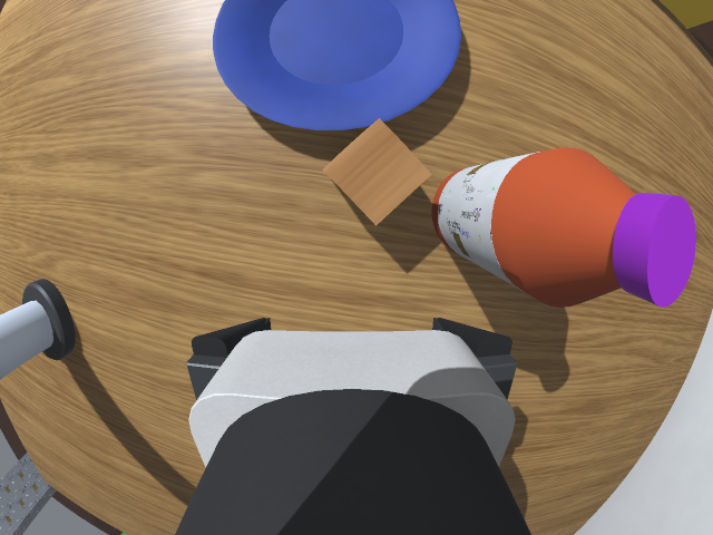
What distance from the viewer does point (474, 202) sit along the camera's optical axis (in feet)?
0.411

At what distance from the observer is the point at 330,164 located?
15.0cm

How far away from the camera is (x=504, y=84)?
17.5 cm

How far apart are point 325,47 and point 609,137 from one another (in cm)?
24.5

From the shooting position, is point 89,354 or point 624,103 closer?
point 624,103

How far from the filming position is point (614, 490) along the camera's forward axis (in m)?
0.310

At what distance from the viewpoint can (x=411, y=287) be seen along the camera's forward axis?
0.683 ft

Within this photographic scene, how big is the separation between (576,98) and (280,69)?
0.762 feet

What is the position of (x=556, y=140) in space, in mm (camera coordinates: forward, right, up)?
(184, 155, 98)

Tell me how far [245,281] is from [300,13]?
0.651ft

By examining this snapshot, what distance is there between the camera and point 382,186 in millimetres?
153

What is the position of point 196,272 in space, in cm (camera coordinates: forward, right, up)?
(20.4, -11.9, -0.4)

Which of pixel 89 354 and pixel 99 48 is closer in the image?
pixel 99 48

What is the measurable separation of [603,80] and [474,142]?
16.2 centimetres

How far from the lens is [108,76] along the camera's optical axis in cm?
16.3

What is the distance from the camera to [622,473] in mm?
295

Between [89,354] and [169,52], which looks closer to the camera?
[169,52]

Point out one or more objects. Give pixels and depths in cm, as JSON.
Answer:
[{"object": "plate", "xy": [334, 57], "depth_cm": 16.8}, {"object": "bottle", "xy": [566, 229], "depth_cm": 7.5}, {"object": "block", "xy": [377, 172], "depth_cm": 15.1}]
